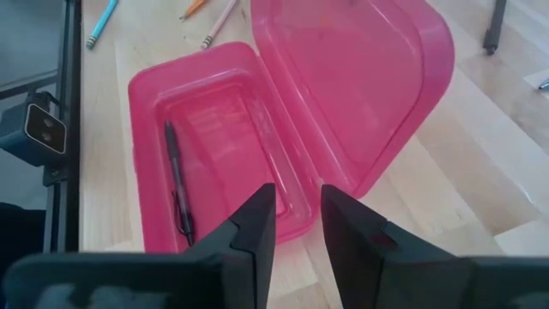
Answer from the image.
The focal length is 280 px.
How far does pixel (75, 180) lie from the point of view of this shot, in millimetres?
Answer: 282 millimetres.
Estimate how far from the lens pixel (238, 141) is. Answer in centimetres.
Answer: 29 centimetres.
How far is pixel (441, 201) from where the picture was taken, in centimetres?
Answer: 23 centimetres.
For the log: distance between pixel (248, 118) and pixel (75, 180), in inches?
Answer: 7 inches.
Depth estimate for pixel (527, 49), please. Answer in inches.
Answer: 12 inches.
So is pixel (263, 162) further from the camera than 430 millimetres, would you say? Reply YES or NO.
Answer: NO.
